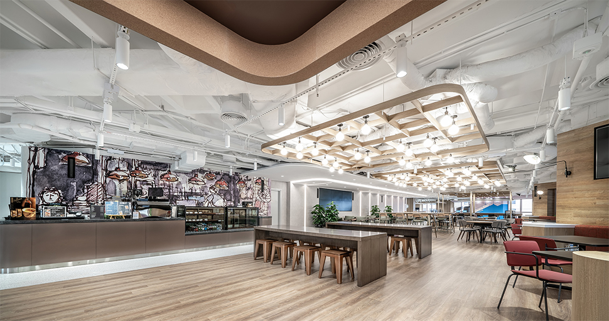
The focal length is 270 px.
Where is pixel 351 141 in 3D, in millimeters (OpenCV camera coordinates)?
(955, -392, 5391)

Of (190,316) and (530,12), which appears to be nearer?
(530,12)

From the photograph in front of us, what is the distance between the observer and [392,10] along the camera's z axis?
1.74 m

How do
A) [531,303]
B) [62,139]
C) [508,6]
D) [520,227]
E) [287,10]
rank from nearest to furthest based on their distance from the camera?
[287,10] → [508,6] → [531,303] → [62,139] → [520,227]

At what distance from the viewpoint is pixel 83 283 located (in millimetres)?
4656

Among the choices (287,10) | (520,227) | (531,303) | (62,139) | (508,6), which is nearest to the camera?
(287,10)

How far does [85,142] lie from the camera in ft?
22.7

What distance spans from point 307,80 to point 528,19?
8.25 feet

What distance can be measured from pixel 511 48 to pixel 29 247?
359 inches

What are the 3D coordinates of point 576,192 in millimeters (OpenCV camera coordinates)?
(5652, 666, 5566)

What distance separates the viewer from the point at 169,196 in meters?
10.2

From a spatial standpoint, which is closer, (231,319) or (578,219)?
(231,319)

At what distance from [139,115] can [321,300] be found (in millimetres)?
5574

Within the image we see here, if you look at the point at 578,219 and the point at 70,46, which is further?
the point at 578,219

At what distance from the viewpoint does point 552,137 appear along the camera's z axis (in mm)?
4852

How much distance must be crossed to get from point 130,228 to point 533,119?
9.83m

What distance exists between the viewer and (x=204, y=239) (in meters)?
8.34

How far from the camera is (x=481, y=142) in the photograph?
7.88 meters

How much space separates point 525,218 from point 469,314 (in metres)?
12.2

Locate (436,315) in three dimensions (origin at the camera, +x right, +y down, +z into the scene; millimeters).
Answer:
(1686, 1980, 3428)

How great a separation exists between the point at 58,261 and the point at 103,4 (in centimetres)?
663

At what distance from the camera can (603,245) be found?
362 cm

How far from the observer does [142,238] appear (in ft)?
23.0
